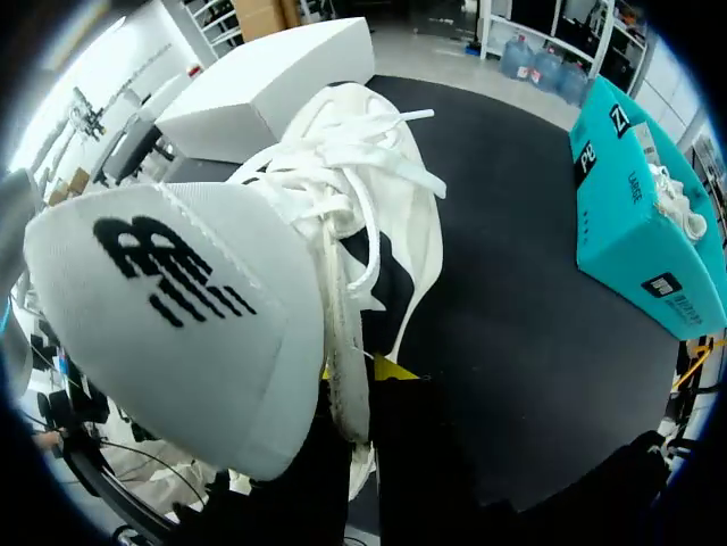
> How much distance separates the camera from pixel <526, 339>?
The distance between the lens and pixel <526, 339> is 20.5cm.
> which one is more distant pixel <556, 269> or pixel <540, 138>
Checking pixel <556, 269> against pixel <540, 138>, the farther from the camera turns out to be pixel <540, 138>.
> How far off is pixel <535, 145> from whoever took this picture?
The z-distance from the camera to pixel <535, 145> is 27.4cm.
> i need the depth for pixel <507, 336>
From the viewpoint of this photo, pixel <507, 336> is 21.1cm away.
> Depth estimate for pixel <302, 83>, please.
Looking through the camera, pixel <302, 83> is about 24.0cm away.
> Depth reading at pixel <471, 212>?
The range from the camera to pixel <471, 212> is 26.0cm.
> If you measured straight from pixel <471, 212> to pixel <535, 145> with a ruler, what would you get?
The distance separating pixel <471, 212> and pixel <535, 145> is roughly 19.5cm.
